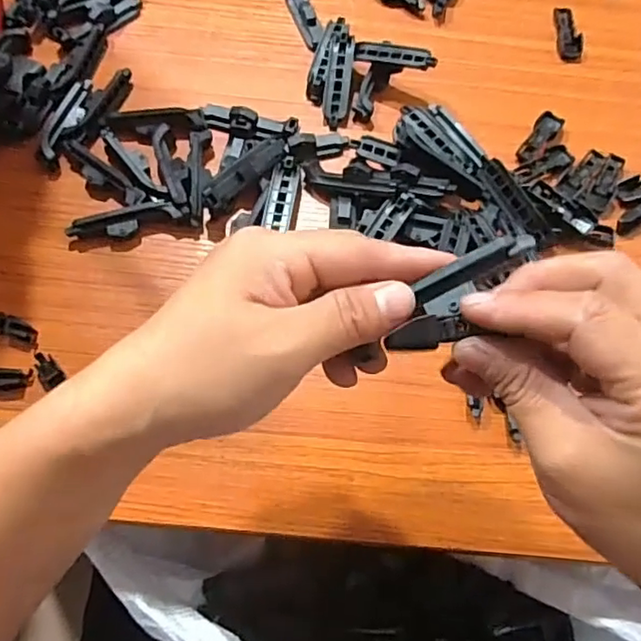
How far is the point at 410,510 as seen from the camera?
332mm

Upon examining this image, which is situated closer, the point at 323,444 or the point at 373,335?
the point at 373,335

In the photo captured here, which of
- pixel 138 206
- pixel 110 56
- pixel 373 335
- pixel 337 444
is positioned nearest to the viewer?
pixel 373 335

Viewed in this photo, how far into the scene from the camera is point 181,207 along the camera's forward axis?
0.387 meters

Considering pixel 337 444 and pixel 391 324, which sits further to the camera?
pixel 337 444

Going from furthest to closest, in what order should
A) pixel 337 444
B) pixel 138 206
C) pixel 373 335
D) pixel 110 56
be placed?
pixel 110 56 → pixel 138 206 → pixel 337 444 → pixel 373 335

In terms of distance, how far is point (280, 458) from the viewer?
341 millimetres

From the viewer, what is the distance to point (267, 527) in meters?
0.330

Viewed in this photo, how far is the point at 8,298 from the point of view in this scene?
398mm

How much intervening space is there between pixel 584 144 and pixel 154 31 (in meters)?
0.352

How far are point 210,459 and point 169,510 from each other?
0.112ft

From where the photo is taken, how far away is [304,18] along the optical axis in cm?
46.7

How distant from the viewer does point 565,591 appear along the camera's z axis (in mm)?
369

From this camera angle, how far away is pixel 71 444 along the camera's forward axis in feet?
0.622

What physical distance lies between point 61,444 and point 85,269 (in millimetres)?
222

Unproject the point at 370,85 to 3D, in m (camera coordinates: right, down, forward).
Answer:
(0.037, -0.177, 0.433)

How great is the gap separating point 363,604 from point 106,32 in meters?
0.473

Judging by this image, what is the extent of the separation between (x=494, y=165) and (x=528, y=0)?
206mm

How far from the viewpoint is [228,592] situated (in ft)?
1.428

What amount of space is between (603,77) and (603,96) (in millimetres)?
21

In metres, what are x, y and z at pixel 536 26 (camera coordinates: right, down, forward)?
(0.182, -0.248, 0.482)

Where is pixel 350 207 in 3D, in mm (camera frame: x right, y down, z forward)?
(20, -75, 382)

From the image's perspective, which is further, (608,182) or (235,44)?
(235,44)
